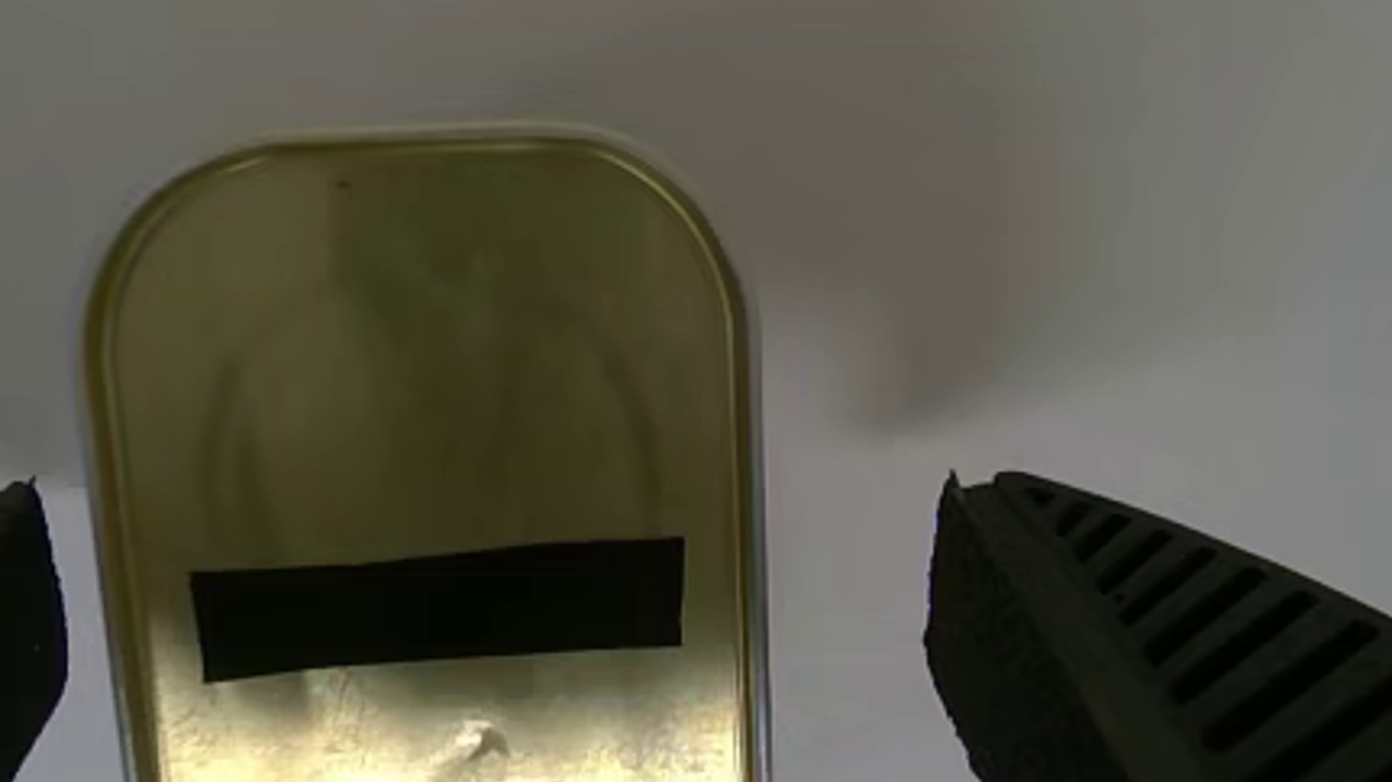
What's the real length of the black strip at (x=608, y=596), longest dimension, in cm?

About 4.3cm.

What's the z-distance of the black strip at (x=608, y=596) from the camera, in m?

0.113m from the camera.

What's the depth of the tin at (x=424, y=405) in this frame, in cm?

Close to 10.9cm.

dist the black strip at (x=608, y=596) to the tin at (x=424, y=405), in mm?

The distance is about 23mm.

